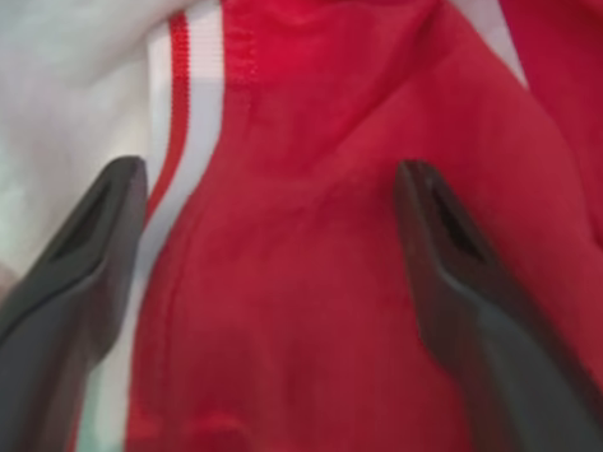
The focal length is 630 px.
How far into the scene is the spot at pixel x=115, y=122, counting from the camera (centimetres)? 11.2
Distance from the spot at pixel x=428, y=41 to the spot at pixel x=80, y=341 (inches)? 3.2
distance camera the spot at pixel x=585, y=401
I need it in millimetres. 71
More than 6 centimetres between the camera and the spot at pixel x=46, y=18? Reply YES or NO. YES
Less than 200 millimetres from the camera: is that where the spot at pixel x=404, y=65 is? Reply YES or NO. YES
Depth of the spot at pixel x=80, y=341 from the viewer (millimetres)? 80
